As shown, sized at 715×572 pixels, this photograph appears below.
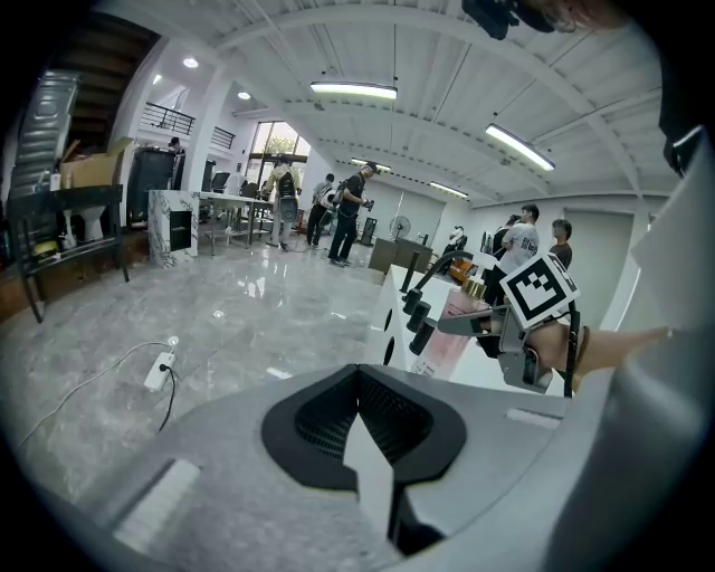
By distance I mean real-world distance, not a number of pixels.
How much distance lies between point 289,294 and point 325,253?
2.008 m

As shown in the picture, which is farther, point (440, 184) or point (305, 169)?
point (305, 169)

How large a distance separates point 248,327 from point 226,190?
2.451 metres

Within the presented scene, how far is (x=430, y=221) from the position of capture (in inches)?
187.69

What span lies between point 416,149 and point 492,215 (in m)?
2.846

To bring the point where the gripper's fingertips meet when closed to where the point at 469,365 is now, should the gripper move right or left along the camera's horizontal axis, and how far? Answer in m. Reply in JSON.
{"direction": "right", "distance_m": 0.294}

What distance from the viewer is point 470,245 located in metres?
4.495

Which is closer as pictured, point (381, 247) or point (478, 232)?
point (381, 247)

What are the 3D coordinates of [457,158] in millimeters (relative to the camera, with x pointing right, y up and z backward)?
(2233, 2780, -2896)

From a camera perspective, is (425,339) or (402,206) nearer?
(425,339)

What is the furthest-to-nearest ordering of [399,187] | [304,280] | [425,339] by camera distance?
[399,187] > [304,280] > [425,339]

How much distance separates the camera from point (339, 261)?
306.6 centimetres

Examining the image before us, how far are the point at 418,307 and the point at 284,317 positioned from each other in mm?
1111

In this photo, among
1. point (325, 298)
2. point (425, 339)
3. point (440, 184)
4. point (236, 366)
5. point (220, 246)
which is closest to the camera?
point (425, 339)

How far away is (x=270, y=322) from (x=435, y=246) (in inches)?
200.61

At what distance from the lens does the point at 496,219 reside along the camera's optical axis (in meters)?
3.730

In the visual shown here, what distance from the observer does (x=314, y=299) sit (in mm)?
1632

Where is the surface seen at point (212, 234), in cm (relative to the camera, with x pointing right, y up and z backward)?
(-186.5, 64.3, -175.9)

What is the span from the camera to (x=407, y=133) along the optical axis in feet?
8.809

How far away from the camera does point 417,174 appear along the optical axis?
4.262 metres

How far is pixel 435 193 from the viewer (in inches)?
177.52

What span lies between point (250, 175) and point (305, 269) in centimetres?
569.4

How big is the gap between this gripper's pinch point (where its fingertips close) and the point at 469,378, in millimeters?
387

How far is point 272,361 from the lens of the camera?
0.864 meters

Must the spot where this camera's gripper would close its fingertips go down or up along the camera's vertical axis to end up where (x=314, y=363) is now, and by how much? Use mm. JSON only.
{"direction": "down", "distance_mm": 433}

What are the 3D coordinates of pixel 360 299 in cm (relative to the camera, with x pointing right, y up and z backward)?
(4.3, -18.8, -190.0)

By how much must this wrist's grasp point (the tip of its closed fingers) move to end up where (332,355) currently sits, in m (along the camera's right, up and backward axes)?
(-0.166, -0.422, -0.940)
